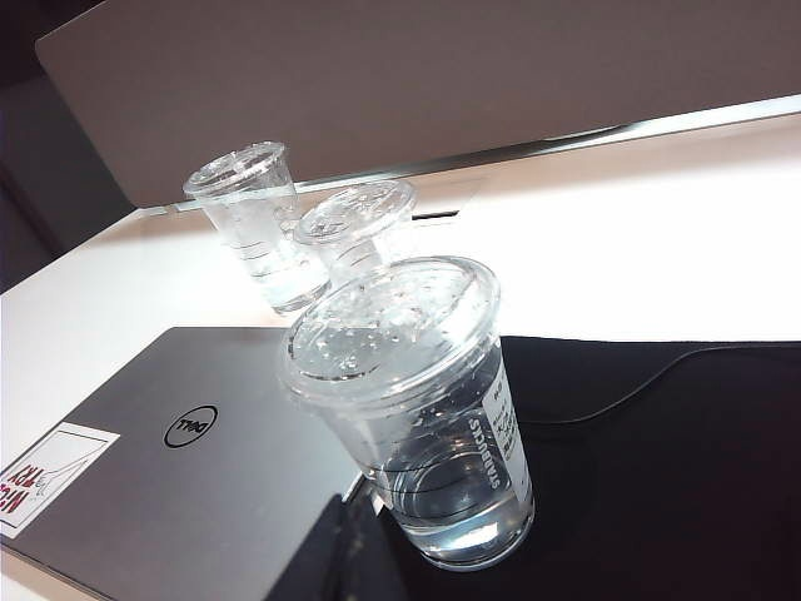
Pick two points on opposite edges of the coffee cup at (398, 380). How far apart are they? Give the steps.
Real size ≈ 13.8 cm
Edge pixels: (380, 269), (428, 562)
Apparent size = sqrt((428 - 380)^2 + (562 - 269)^2) = 297 px
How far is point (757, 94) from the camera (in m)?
0.52
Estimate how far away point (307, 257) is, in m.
0.53
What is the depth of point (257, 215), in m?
0.49
